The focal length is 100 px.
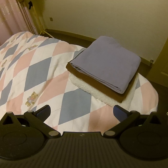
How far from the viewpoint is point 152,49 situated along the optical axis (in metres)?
0.99

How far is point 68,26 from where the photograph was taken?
1.54 m

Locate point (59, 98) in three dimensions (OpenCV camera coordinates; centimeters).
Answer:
(-10.4, 6.6, 40.6)

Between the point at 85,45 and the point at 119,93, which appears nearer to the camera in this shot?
the point at 119,93

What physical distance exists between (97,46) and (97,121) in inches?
11.98

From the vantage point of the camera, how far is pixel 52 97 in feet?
1.36

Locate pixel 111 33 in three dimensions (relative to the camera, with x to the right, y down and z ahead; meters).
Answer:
(0.401, -0.726, 1.226)

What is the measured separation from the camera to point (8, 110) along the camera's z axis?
0.40 m

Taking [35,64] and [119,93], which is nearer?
[119,93]

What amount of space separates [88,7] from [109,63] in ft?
4.01

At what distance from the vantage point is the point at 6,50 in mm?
690

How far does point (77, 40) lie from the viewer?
1.61 metres

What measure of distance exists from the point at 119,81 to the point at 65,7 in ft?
5.22

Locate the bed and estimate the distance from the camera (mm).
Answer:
[19, 72], 466 mm

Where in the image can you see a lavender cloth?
[104,64]

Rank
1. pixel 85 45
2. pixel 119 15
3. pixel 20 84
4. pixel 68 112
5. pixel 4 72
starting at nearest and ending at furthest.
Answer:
pixel 68 112
pixel 20 84
pixel 4 72
pixel 119 15
pixel 85 45

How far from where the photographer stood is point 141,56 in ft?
3.95

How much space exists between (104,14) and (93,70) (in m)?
1.15

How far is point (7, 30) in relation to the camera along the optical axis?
3.480ft
